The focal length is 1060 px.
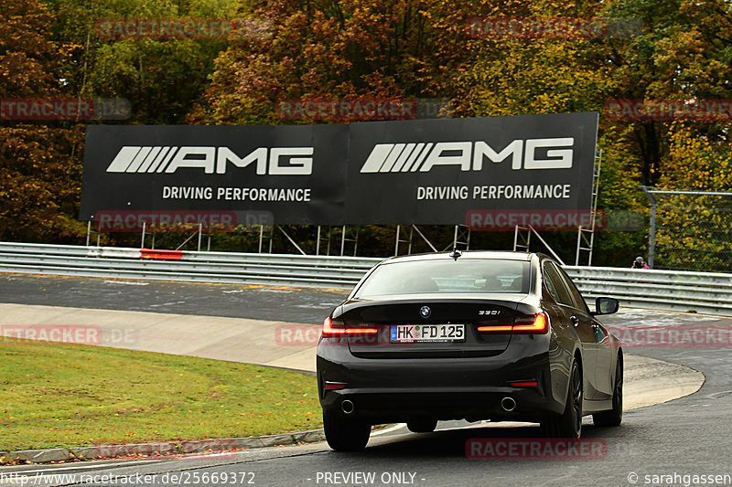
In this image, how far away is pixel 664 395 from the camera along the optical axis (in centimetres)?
1282

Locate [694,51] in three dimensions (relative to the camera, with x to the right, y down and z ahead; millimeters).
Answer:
(12084, -7078, 38906)

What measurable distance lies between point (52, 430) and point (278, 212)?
2161cm

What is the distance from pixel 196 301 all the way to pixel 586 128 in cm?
1069

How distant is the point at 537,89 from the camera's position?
37.2m

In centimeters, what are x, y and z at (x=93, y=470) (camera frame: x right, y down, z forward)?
(-204, 170, 791)

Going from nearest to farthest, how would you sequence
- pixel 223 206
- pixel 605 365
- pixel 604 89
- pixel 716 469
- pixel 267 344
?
pixel 716 469 → pixel 605 365 → pixel 267 344 → pixel 223 206 → pixel 604 89

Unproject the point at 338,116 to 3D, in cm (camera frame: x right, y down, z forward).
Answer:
(-106, -484, 4022)

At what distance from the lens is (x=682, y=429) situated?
28.5 feet

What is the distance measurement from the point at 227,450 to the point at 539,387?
11.1 feet

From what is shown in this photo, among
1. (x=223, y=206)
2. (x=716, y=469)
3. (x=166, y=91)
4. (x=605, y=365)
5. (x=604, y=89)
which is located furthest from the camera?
(x=166, y=91)

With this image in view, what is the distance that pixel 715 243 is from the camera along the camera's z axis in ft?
74.2

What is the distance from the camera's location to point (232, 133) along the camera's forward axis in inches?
1260

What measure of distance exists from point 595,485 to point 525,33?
34.4 m

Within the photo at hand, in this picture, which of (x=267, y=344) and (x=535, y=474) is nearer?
(x=535, y=474)

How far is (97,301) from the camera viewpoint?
24.7 meters

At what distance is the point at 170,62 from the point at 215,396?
37.3 m

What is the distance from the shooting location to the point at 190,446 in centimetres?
931

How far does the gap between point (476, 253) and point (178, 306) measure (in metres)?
16.3

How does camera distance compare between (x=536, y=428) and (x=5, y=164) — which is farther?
(x=5, y=164)

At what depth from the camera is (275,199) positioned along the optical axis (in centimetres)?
3109

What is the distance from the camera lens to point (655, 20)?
136 feet

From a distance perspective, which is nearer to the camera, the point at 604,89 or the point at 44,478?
the point at 44,478
